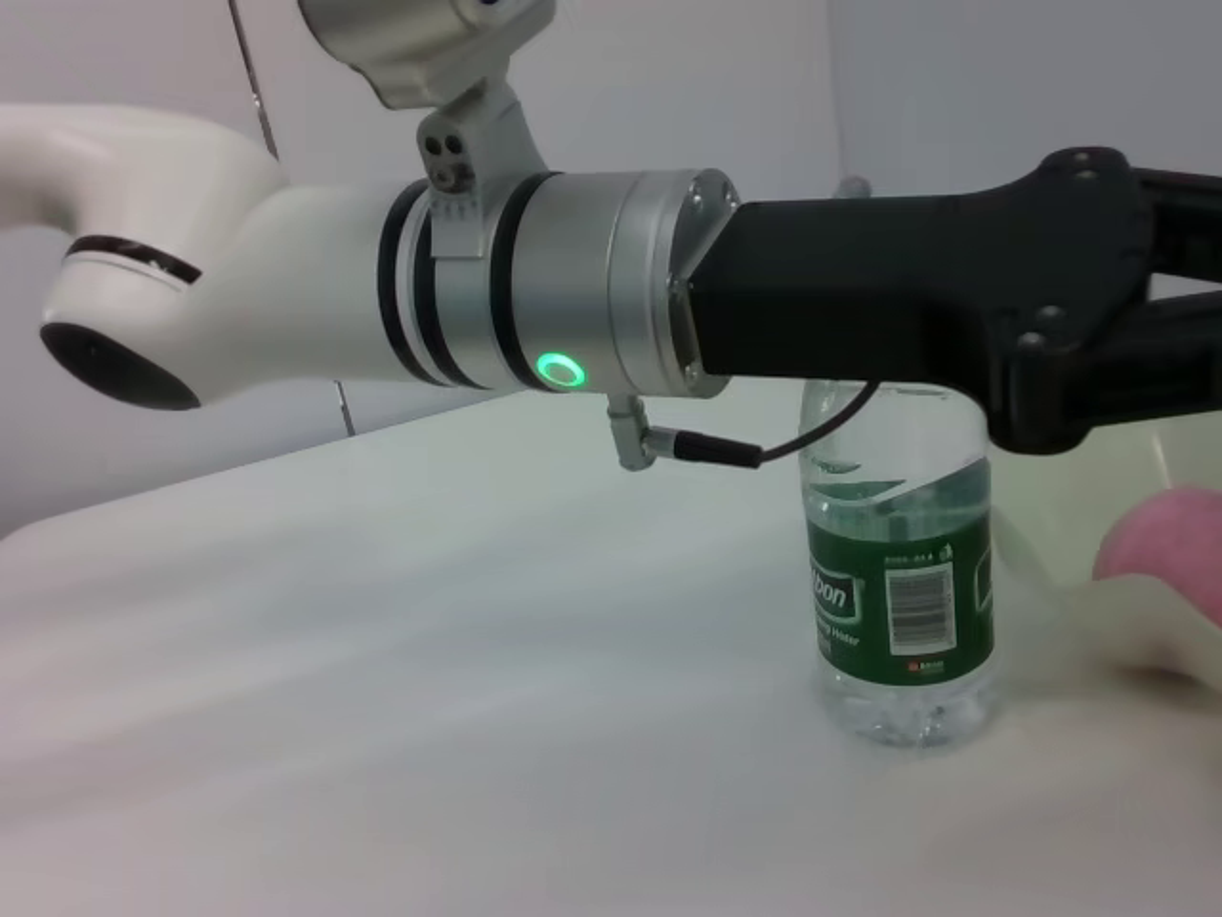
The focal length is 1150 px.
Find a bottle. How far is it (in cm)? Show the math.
Location: (900, 574)
Edge pixels: (812, 567), (990, 563)
Size in the image = √((990 − 812)² + (567 − 563)²) = 178 px
Actual size ≈ 5.7 cm
Distance from the camera = focal length × actual size ÷ size in the image = 1150 × 5.7 ÷ 178 = 36.8 cm
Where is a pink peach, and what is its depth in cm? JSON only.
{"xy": [1167, 570], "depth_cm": 38.4}
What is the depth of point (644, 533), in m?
0.581
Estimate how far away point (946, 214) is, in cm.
27.6
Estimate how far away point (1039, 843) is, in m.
0.347
